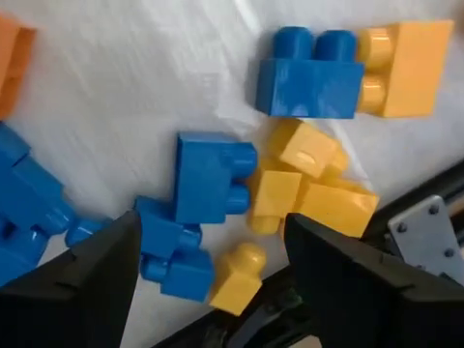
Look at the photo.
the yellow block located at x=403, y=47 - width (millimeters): 52
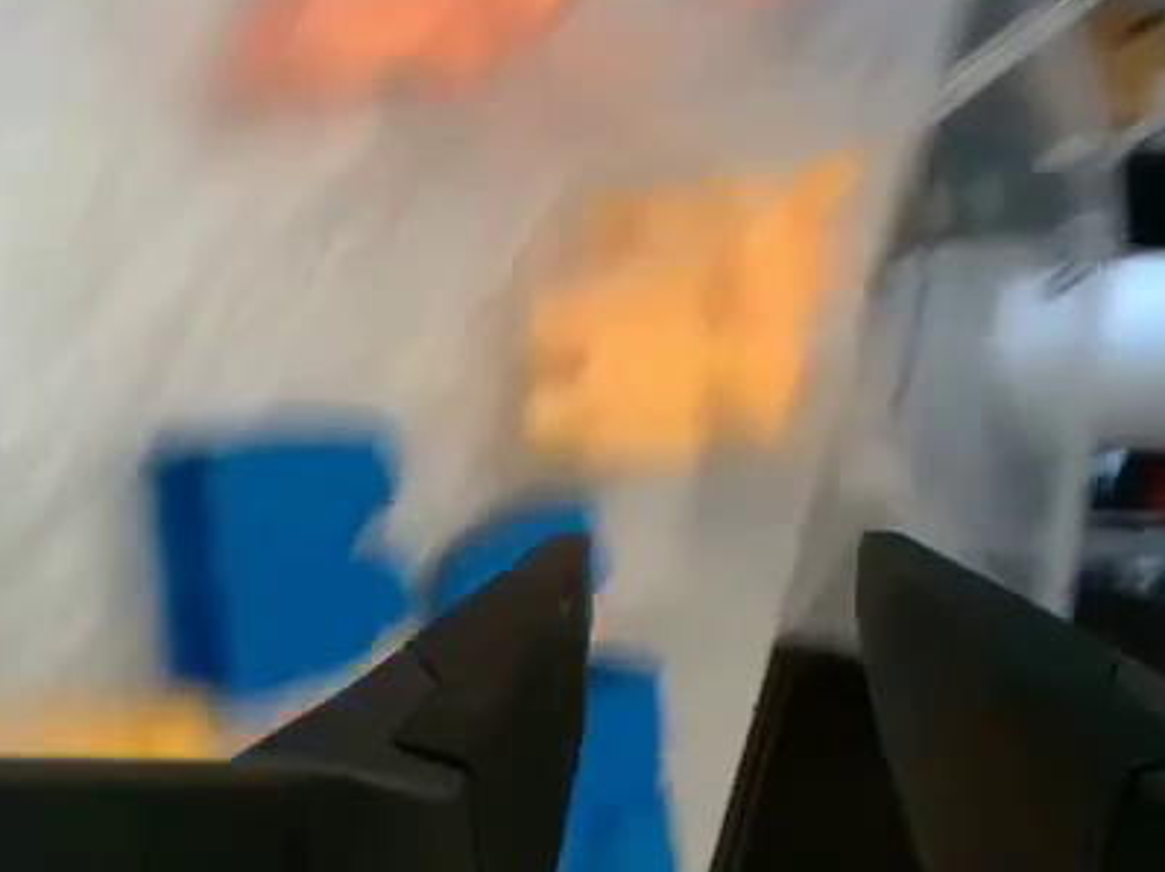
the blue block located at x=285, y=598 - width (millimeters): 51
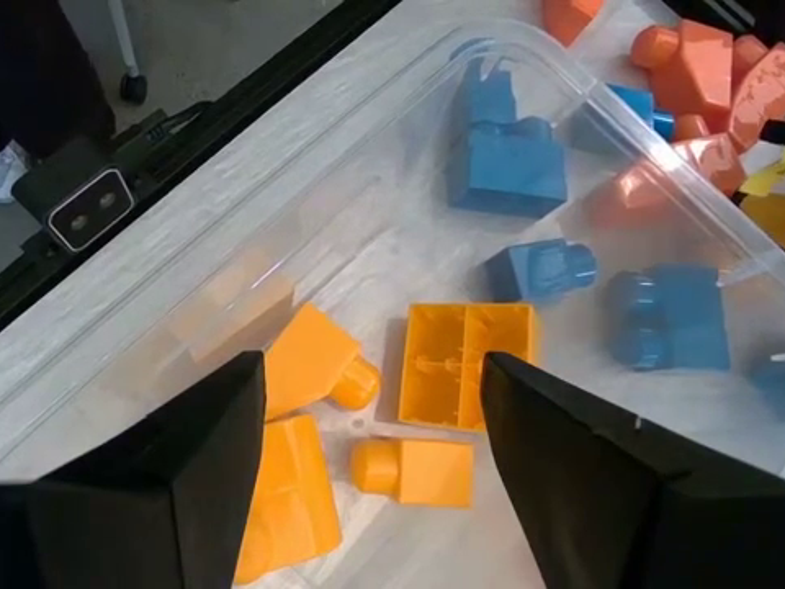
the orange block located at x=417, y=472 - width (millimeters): 31
